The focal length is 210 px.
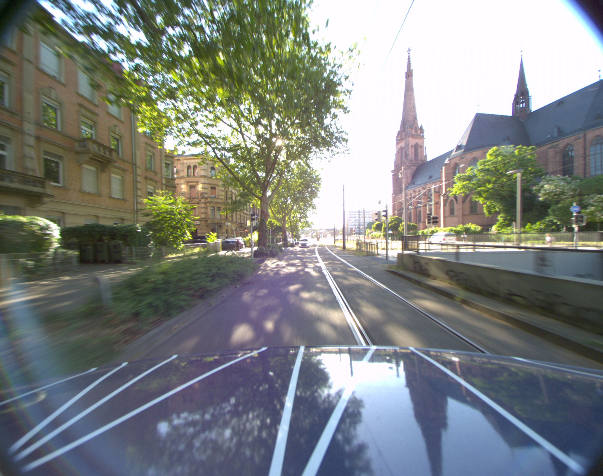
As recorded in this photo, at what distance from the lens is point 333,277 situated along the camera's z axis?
1015cm

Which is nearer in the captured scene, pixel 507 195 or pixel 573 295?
pixel 573 295

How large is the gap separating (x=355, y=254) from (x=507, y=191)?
3576cm

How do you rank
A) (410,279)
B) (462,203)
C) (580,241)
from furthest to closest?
1. (462,203)
2. (580,241)
3. (410,279)

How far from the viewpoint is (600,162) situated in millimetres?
39406

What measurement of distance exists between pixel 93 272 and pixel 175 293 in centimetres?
936

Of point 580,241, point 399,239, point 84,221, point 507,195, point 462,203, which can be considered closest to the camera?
point 84,221

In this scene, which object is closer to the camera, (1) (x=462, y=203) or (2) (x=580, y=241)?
(2) (x=580, y=241)

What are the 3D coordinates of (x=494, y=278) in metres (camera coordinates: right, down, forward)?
(7.73, 1.54, 8.54)

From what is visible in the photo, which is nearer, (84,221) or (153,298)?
(153,298)

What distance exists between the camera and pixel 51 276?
850cm

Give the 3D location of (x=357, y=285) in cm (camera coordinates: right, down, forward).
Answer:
(222, 183, 858)

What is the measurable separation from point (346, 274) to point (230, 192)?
127ft

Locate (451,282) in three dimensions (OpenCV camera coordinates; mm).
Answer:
(3876, 1107, 5511)

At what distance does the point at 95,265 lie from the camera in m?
13.0

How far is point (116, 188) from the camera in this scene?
59.0 feet

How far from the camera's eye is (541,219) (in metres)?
34.7

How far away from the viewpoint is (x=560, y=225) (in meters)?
27.2

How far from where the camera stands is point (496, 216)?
41.2m

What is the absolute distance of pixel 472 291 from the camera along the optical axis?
4792 mm

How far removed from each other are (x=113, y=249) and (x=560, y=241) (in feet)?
159

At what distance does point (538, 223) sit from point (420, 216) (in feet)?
144

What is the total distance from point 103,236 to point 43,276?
514cm
